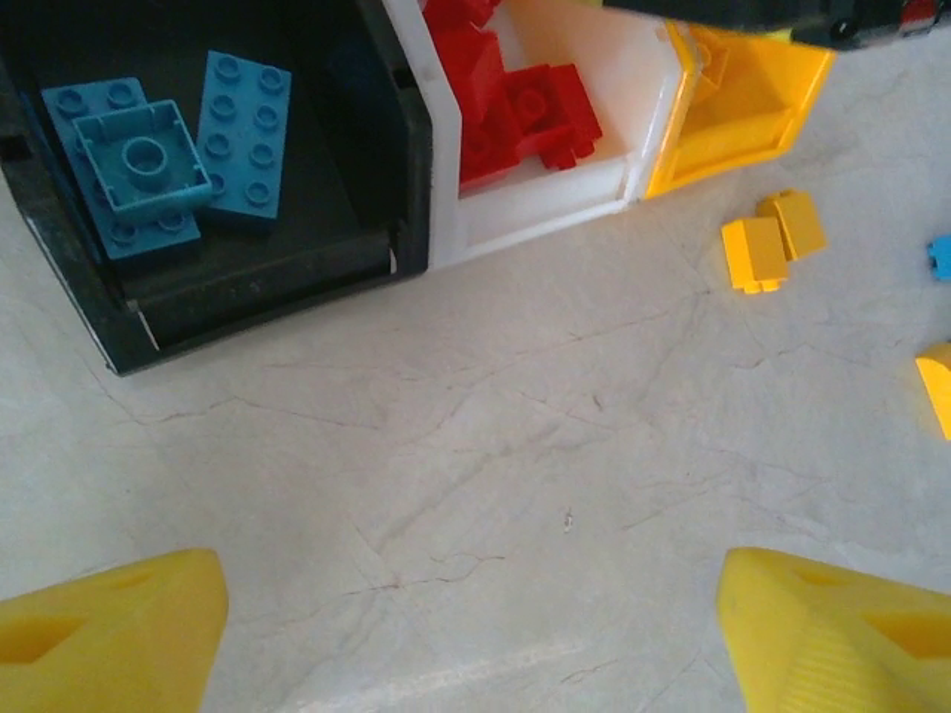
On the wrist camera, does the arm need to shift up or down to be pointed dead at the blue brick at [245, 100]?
Up, as the camera sees it.
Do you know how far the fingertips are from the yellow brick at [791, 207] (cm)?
Roughly 35.3 cm.
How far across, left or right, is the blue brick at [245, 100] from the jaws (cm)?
8.7 cm to the left or so.
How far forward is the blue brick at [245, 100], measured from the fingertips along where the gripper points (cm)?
I'd say 18.2 cm.
